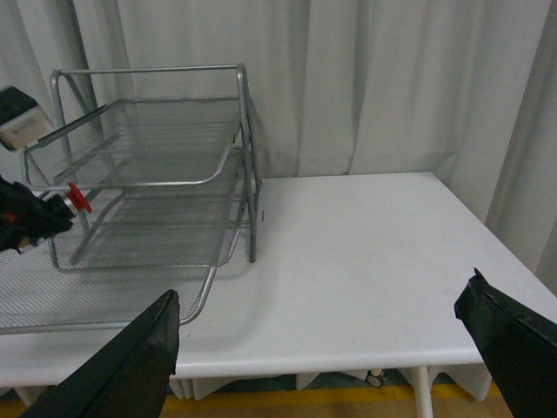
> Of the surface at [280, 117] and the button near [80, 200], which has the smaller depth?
The button near [80, 200]
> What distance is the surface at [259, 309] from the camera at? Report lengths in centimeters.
44.5 centimeters
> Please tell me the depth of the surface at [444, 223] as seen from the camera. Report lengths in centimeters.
60.2 centimeters
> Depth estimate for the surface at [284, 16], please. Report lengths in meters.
0.589 meters
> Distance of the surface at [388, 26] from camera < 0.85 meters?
Yep
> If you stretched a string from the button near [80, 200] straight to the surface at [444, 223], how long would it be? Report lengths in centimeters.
55.3 centimeters
